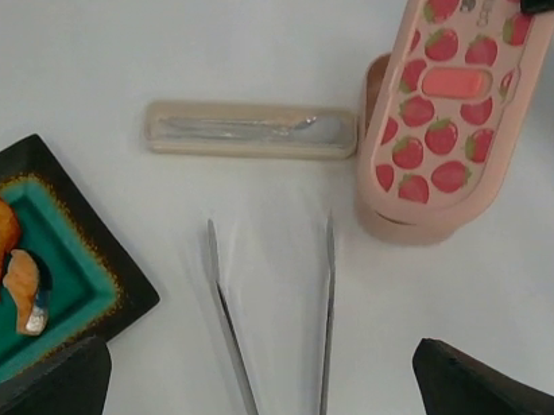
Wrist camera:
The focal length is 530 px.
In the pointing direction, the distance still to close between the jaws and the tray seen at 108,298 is 19.8 centimetres.
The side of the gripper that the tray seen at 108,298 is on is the left.
